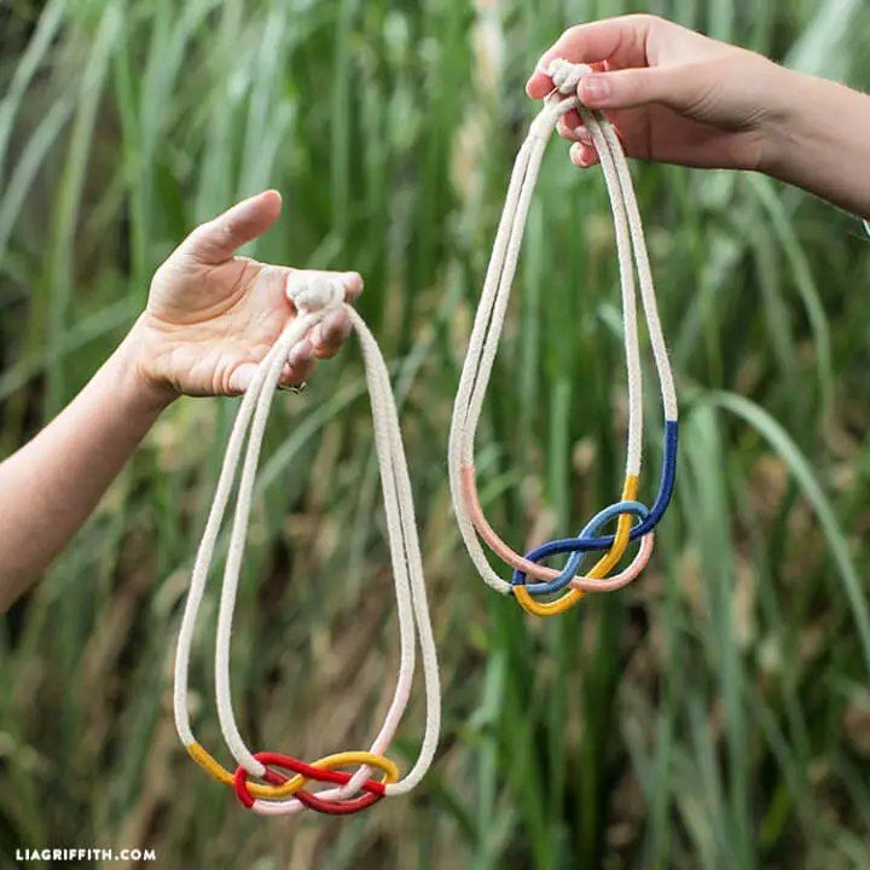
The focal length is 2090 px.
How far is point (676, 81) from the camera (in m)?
1.170
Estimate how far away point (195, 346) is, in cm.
118.3
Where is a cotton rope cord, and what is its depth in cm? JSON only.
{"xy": [632, 354], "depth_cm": 113.6}
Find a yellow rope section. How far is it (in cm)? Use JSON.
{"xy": [295, 779], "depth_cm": 108.0}
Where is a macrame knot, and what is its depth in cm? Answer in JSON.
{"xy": [315, 291], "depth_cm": 105.2}
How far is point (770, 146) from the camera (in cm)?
123.4
